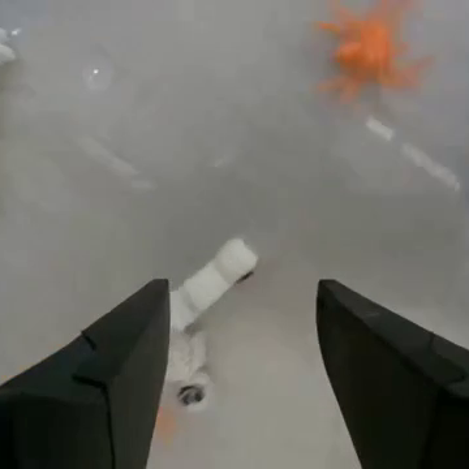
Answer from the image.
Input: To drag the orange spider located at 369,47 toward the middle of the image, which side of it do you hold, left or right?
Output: left
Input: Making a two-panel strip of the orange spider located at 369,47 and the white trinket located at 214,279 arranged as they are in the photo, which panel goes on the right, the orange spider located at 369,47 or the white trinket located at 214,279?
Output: the orange spider
